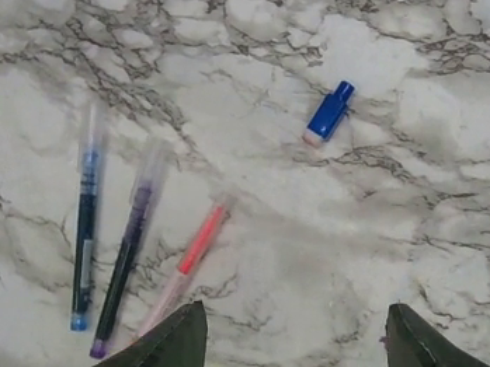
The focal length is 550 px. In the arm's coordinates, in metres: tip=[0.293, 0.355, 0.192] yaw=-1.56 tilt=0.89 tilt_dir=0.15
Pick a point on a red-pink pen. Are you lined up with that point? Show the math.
Red-pink pen: pixel (204, 240)
Spot straight below the gripper: (358, 280)
Error right in the image ≈ -0.090 m
Error up in the image ≈ 0.024 m
Image right, in the arm's axes = (cos(yaw), sin(yaw)) = (cos(-1.56), sin(-1.56)) = (0.011, -1.000)
Image up, in the arm's axes = (-sin(yaw), cos(yaw)) = (1.000, 0.011)
Move = error right * image right + error up * image up = -0.090 * (0.011, -1.000) + 0.024 * (1.000, 0.011) = (0.023, 0.090) m
New position = tip + move = (0.293, 0.355) + (0.023, 0.090) = (0.316, 0.445) m
Distance to move = sqrt(0.023^2 + 0.090^2) = 0.093 m
Lined up (within 0.02 m)? 0.093 >= 0.02, so no
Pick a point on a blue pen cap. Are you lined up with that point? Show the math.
Blue pen cap: pixel (322, 125)
Spot straight below the gripper: (358, 280)
Error right in the image ≈ -0.017 m
Error up in the image ≈ 0.086 m
Image right, in the arm's axes = (cos(yaw), sin(yaw)) = (cos(-1.56), sin(-1.56)) = (0.011, -1.000)
Image up, in the arm's axes = (-sin(yaw), cos(yaw)) = (1.000, 0.011)
Move = error right * image right + error up * image up = -0.017 * (0.011, -1.000) + 0.086 * (1.000, 0.011) = (0.086, 0.018) m
New position = tip + move = (0.293, 0.355) + (0.086, 0.018) = (0.379, 0.373) m
Distance to move = sqrt(0.086^2 + 0.018^2) = 0.088 m
Lined up (within 0.02 m)? 0.088 >= 0.02, so no
